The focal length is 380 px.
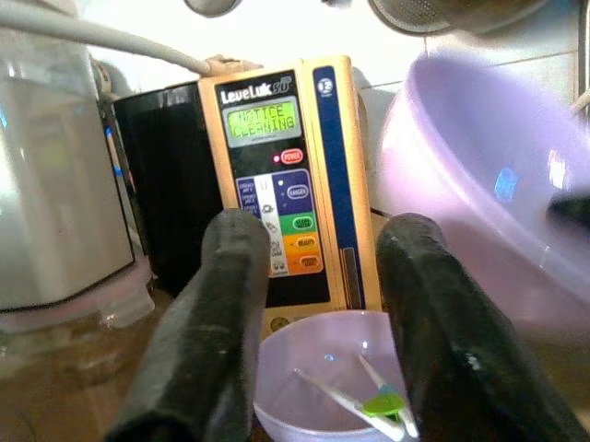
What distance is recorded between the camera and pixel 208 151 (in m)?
0.340

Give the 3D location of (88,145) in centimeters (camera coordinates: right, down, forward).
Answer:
(-15.4, -5.5, 27.3)

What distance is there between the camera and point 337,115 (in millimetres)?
317

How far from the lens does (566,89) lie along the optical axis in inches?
17.33

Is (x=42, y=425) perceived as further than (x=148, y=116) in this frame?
No

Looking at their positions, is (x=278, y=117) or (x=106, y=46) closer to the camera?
(x=106, y=46)

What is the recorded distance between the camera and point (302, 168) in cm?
32.9

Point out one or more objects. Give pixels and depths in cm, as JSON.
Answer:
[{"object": "green-tipped utensil", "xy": [368, 405], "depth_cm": 21.1}, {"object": "small lilac bowl", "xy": [323, 378], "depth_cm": 29.5}]

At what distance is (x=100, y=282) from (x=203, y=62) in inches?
8.09

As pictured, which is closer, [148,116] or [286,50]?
[148,116]

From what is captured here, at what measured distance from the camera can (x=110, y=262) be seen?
279 mm

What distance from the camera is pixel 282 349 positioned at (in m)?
0.303

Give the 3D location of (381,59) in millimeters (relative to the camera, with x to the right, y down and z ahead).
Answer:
(104, -200, 461)

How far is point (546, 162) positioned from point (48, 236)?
0.305m

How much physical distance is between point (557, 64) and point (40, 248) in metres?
0.546

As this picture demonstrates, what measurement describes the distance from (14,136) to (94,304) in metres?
0.115

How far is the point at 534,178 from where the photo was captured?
215mm

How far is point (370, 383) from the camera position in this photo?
0.944 ft
